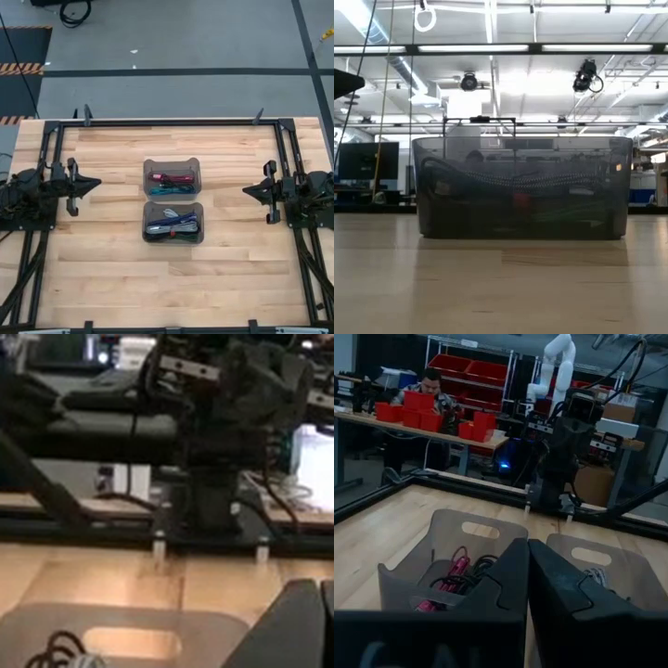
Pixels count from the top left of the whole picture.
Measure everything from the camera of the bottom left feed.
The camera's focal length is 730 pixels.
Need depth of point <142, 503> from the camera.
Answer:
90.7 cm
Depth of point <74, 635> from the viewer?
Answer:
43.2 cm
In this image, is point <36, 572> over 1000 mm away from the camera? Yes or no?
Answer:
No
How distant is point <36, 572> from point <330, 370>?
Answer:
33.1 cm
